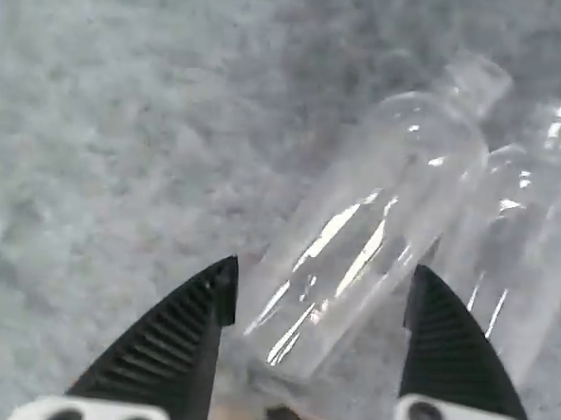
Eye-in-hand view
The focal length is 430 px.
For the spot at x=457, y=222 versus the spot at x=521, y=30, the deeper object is the spot at x=457, y=222.
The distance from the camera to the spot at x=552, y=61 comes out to 14.1cm.
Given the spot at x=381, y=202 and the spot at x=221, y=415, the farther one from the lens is the spot at x=221, y=415.
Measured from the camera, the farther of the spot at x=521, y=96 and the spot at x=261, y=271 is the spot at x=261, y=271.
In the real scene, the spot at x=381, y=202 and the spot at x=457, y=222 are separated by 3.0cm, point to point.
